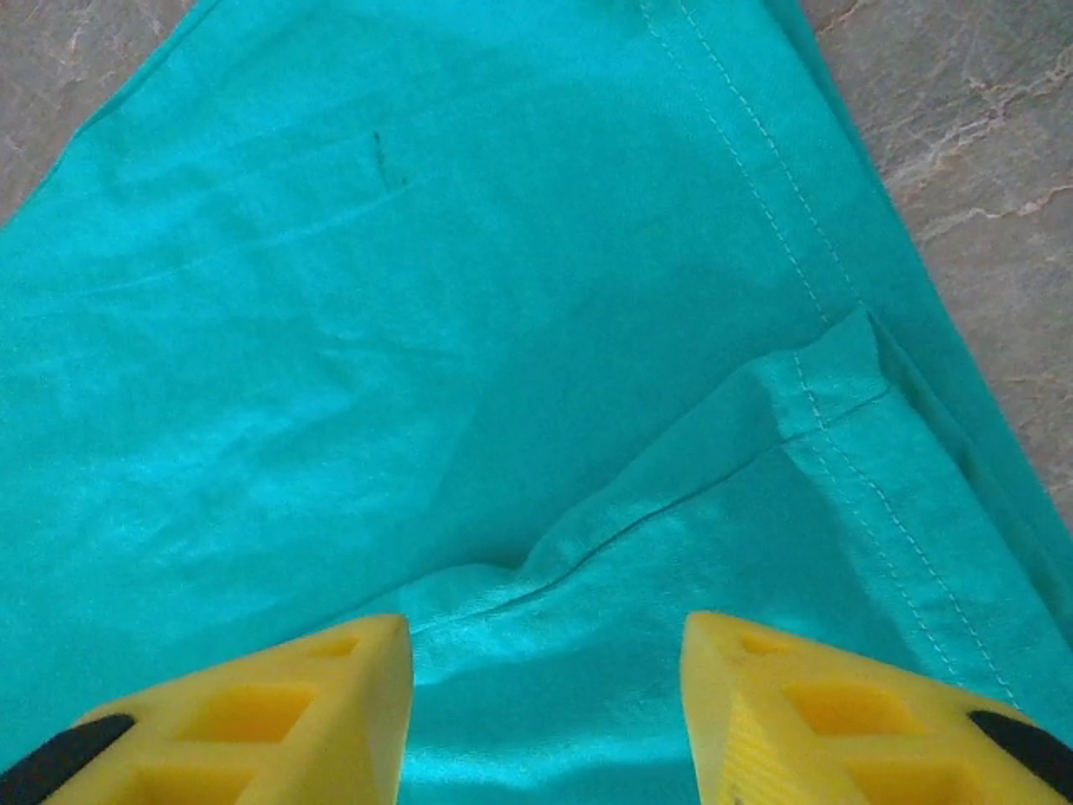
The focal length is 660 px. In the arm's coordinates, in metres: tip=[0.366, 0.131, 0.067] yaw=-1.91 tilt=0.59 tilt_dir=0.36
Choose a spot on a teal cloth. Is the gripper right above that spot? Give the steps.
Teal cloth: at (515, 326)
Going straight down, the gripper lands at: (628, 568)
Gap right in the picture ≈ -0.027 m
Gap up in the picture ≈ 0.050 m
Picture right, in the arm's axes = (cos(yaw), sin(yaw)) = (cos(-1.91), sin(-1.91)) = (-0.333, -0.943)
Picture up, in the arm's axes = (-sin(yaw), cos(yaw)) = (0.943, -0.333)
Move = gap right · picture right + gap up · picture up = -0.027 · (-0.333, -0.943) + 0.050 · (0.943, -0.333) = (0.056, 0.009) m
Goal = tip + move = (0.366, 0.131) + (0.056, 0.009) = (0.422, 0.140) m
Length of the move = √(0.056² + 0.009²) = 0.057 m
Lined up (within 0.02 m)? 0.057 ≥ 0.02, so no
